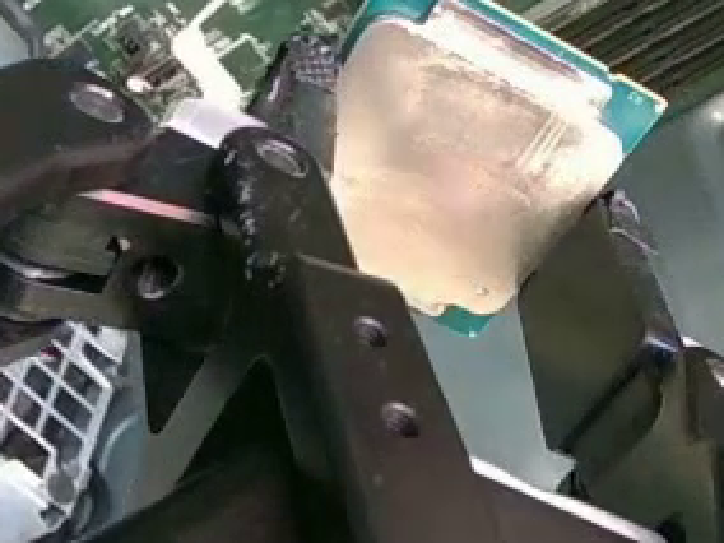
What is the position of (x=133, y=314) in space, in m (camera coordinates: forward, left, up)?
(0.108, 0.024, -0.005)

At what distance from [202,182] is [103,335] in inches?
11.14

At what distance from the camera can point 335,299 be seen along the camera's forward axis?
90mm

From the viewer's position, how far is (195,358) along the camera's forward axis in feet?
0.361

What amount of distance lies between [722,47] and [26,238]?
0.834 ft

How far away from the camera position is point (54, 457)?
334 mm

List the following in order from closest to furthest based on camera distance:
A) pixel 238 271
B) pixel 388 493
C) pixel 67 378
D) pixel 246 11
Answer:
pixel 388 493 < pixel 238 271 < pixel 246 11 < pixel 67 378

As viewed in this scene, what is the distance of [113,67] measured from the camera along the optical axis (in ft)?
1.034

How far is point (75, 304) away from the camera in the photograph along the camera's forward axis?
103 mm

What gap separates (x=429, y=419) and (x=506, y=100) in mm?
68

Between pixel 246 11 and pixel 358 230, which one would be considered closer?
pixel 358 230

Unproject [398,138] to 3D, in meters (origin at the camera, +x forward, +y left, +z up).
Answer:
(0.143, -0.005, 0.019)

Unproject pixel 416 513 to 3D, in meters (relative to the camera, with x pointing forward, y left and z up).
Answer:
(0.071, -0.004, -0.017)

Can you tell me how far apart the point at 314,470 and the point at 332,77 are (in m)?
0.074

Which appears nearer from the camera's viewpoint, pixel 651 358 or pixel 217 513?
pixel 217 513

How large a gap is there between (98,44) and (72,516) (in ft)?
0.529

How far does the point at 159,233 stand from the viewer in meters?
0.106

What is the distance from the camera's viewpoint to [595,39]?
300 mm

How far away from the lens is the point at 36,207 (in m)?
0.096

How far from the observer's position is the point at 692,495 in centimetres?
9.8

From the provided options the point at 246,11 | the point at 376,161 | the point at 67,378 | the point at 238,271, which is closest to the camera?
the point at 238,271

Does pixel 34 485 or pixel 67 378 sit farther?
pixel 67 378

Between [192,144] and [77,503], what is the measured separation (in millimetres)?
273
